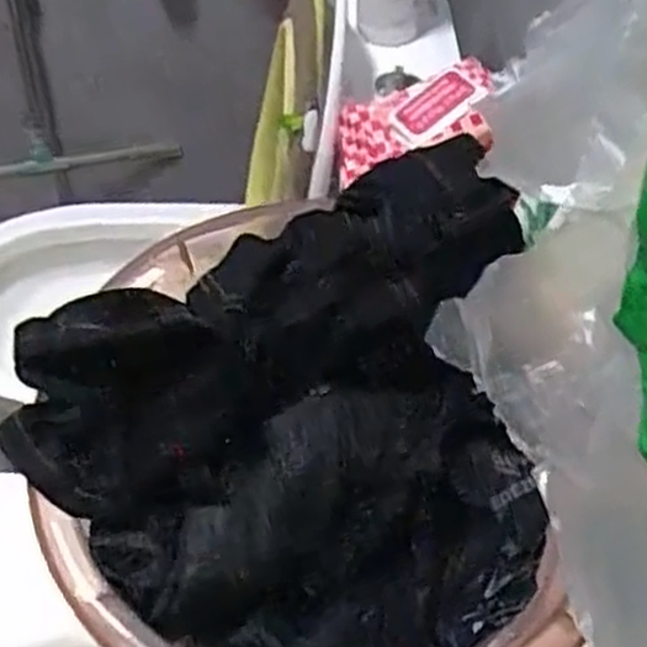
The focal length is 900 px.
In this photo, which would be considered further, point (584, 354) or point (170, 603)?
point (170, 603)

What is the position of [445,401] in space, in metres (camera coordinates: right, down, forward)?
(0.075, 0.048, 0.544)

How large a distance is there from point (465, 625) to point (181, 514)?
190 mm

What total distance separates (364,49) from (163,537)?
0.751 metres

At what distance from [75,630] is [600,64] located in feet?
1.465

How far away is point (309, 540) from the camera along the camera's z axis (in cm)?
49.0

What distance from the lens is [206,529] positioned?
0.469 m

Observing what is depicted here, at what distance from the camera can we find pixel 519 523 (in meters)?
0.554

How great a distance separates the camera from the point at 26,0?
1.488 metres

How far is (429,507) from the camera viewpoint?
1.765 feet

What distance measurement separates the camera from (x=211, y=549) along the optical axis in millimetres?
468

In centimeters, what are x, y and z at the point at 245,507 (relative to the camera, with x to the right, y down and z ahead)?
(-4.0, 9.8, 47.9)

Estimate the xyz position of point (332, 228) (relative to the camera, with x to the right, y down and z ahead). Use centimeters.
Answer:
(0.7, -5.7, 55.8)

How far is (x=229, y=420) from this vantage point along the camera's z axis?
484mm

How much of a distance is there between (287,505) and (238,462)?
0.037 meters

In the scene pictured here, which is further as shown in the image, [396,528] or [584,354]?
[396,528]

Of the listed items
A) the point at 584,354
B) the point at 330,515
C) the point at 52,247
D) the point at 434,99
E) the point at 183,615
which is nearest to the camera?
the point at 584,354

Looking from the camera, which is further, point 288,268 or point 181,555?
point 288,268

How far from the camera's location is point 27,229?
134.3cm

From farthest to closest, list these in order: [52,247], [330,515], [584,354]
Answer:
1. [52,247]
2. [330,515]
3. [584,354]

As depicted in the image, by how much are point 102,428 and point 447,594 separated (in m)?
0.225

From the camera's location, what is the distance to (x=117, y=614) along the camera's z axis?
439 millimetres

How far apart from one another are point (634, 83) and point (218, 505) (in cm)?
29.7
